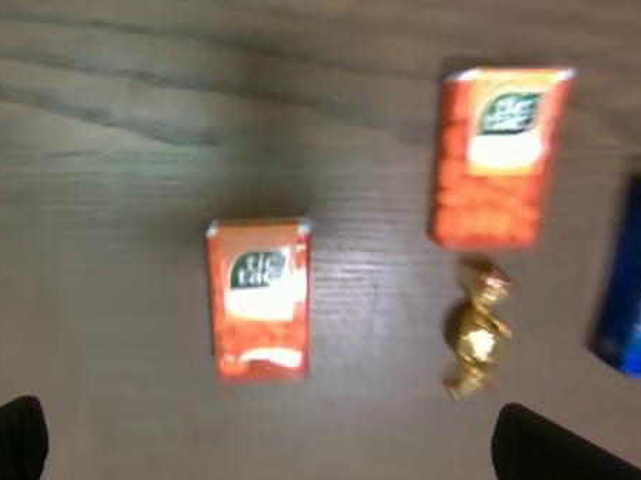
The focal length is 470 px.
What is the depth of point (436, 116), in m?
0.17
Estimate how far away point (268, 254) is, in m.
0.17
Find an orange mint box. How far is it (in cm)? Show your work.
Pixel: (501, 101)
Opposite edges: (493, 246), (509, 68)
Size in the image = √((509 - 493)² + (246 - 68)²) = 179 px
Physical size ≈ 6.5 cm
Depth = focal length × physical size / size in the image = 470 × 6.5 / 179 = 17.1 cm
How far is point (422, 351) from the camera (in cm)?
20.2
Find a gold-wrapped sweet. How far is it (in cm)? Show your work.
Pixel: (481, 336)
Opposite edges: (468, 393), (495, 266)
Size in the image = √((495 - 468)² + (393 - 266)²) = 130 px
Physical size ≈ 5.8 cm
Depth = focal length × physical size / size in the image = 470 × 5.8 / 130 = 21.0 cm
